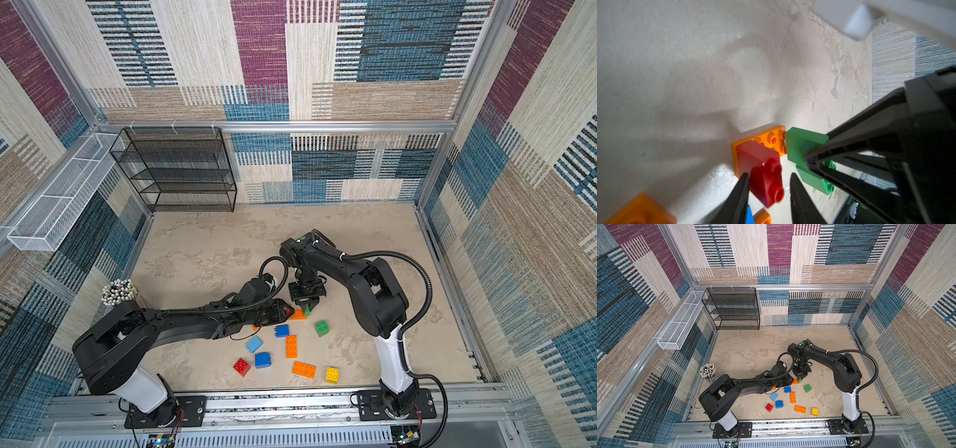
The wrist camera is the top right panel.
The lateral offset of the tilted red brick at (758,155) from the gripper fingertips is 1 centimetre left.
The TCP, moving up or down in the tool frame to center on the tilted red brick at (758,155), needs to go 2 centimetres up.
